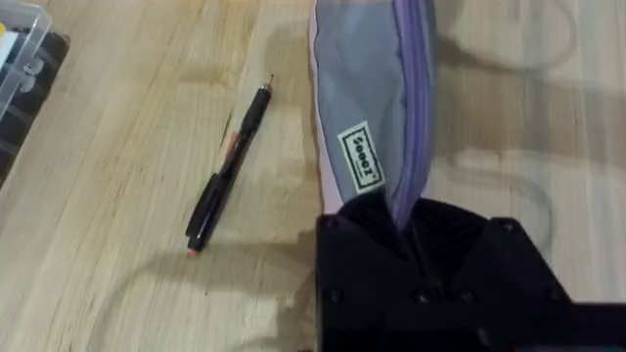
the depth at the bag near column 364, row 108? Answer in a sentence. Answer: Relative to the camera, the bag near column 364, row 108 sits at a depth of 211 millimeters.
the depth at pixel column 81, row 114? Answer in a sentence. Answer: Relative to the camera, pixel column 81, row 114 sits at a depth of 264 millimeters.
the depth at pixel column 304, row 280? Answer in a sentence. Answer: Relative to the camera, pixel column 304, row 280 sits at a depth of 237 millimeters.
